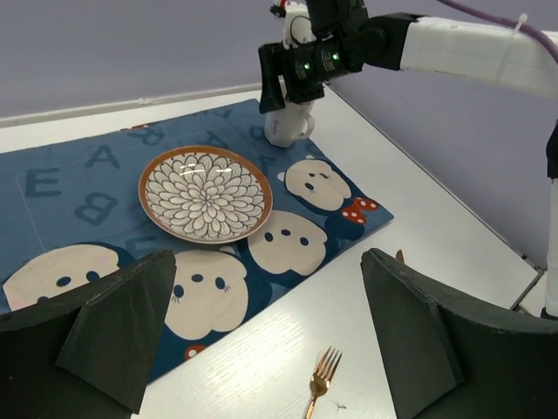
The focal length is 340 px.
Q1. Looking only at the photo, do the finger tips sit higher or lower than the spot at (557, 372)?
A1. Higher

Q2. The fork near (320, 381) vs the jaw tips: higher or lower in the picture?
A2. Lower

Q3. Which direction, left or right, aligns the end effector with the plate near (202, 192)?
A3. Left

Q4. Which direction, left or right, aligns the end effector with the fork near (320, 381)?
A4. Right

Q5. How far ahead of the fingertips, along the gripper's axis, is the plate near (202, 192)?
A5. 11.8 in

